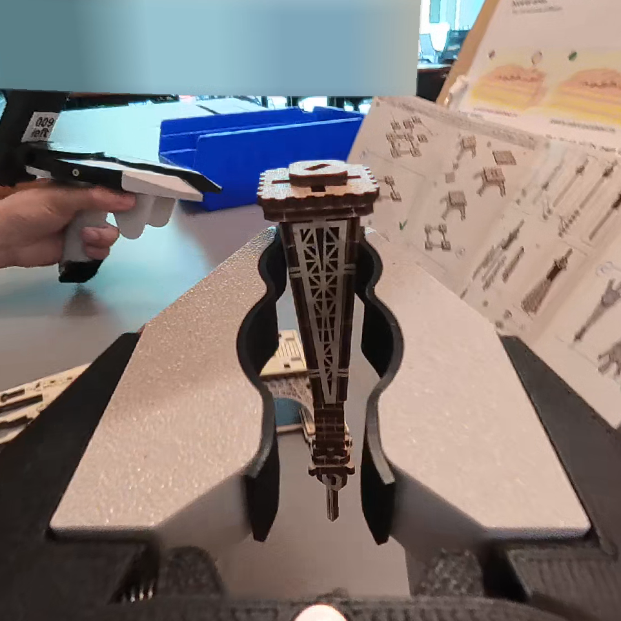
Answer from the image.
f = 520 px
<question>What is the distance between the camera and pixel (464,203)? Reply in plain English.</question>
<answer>Estimated at 0.386 m.</answer>
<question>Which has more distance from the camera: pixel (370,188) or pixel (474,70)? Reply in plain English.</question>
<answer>pixel (474,70)</answer>
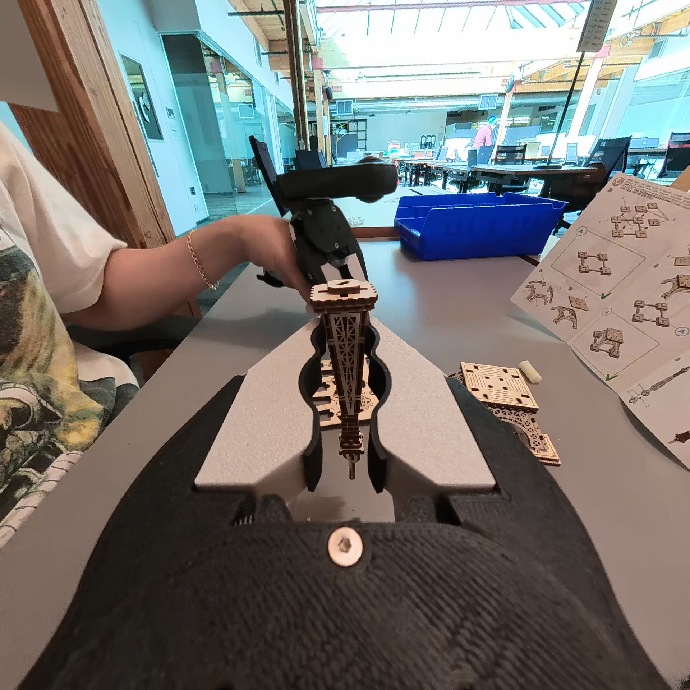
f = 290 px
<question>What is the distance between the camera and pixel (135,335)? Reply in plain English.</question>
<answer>Estimated at 0.427 m.</answer>
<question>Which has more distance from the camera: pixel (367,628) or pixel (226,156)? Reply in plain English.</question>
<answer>pixel (226,156)</answer>
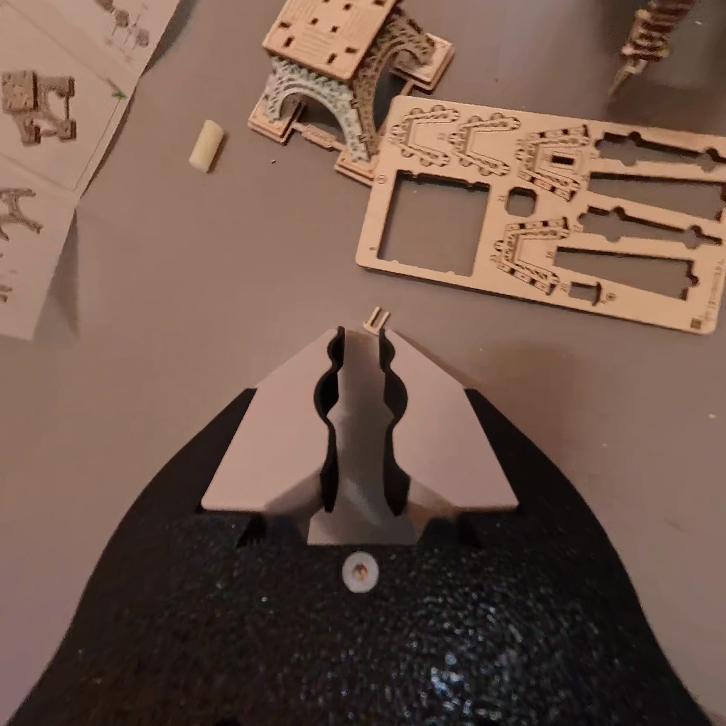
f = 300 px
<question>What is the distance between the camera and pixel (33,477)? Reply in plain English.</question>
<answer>Estimated at 0.181 m.</answer>
